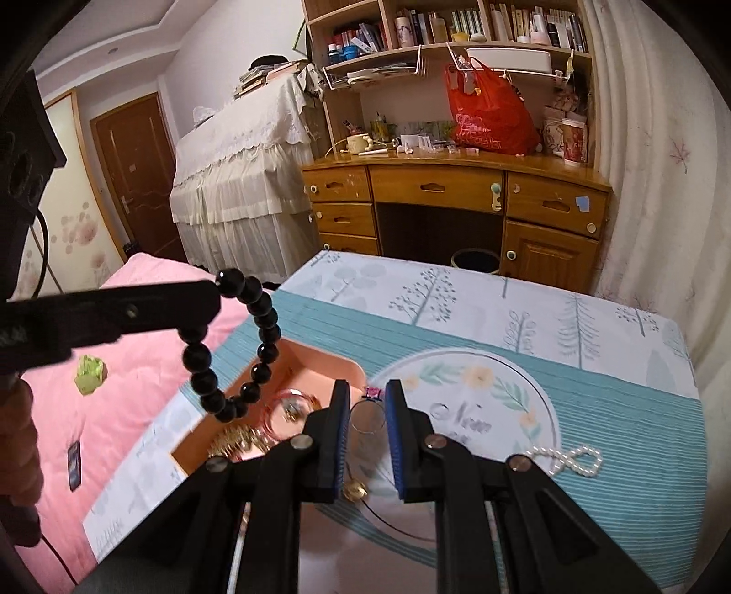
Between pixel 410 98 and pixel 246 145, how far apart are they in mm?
864

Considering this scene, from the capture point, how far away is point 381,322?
347mm

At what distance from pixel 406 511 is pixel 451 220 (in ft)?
4.158

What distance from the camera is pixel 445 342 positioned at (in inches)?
11.93

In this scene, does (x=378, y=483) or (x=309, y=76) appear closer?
(x=378, y=483)

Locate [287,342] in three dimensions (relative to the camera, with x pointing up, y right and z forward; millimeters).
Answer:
(-30, -84, 290)

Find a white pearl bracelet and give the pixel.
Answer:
(571, 459)

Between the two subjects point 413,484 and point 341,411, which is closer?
point 413,484

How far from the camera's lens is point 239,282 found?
0.120 m

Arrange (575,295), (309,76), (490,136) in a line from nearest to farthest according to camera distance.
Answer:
(575,295) → (490,136) → (309,76)

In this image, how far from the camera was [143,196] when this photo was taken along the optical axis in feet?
7.001

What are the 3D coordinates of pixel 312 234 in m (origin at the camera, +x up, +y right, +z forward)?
(0.401, -0.272, 1.344)

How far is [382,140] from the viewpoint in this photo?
1225 mm

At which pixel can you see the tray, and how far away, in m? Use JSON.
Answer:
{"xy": [320, 361], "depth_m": 0.278}

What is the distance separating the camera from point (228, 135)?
1219 mm

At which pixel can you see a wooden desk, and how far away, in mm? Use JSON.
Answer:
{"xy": [447, 201], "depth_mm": 852}

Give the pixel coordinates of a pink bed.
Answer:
[128,374]

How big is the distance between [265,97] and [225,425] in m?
1.471

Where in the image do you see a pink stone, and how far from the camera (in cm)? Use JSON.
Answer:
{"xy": [368, 413], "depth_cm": 24.0}

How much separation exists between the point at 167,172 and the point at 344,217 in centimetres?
273.6

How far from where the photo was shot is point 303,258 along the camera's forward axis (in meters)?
1.358

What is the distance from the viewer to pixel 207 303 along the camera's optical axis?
102 millimetres
